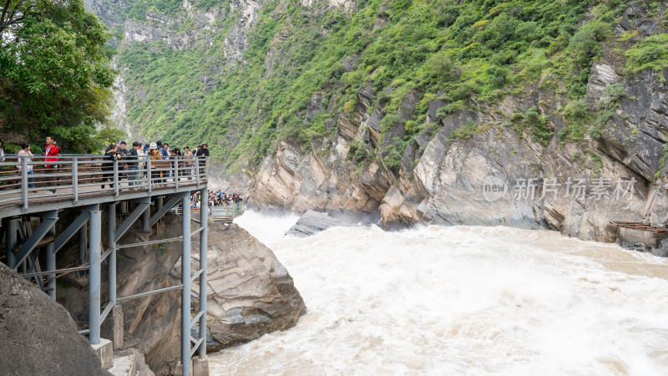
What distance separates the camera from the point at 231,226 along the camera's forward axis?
15.0m

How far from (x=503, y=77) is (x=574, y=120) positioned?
5.86m

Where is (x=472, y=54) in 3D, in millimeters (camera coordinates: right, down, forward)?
(10943, -10546, 30719)

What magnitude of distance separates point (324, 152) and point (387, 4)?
20931mm

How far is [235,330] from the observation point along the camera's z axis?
12.7m

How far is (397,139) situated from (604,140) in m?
13.5

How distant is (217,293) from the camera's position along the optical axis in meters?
13.0

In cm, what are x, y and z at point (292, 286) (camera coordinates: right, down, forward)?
(-153, 364, 1438)

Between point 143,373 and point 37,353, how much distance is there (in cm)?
446

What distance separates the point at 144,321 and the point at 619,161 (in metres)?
23.4

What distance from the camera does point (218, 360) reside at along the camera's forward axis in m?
12.0

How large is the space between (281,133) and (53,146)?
3688 cm

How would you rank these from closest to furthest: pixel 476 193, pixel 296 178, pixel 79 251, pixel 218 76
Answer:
1. pixel 79 251
2. pixel 476 193
3. pixel 296 178
4. pixel 218 76

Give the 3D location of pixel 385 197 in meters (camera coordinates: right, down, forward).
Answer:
(4.00, 0.75, 30.22)

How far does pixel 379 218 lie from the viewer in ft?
107

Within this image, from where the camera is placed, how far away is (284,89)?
2181 inches

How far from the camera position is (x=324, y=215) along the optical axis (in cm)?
3084

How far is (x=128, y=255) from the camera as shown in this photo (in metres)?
10.5

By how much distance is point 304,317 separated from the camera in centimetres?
1446

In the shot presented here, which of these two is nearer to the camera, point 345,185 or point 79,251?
point 79,251

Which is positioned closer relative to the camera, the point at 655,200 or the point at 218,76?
the point at 655,200

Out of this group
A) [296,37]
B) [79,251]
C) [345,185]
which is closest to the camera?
[79,251]

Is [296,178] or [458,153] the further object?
[296,178]
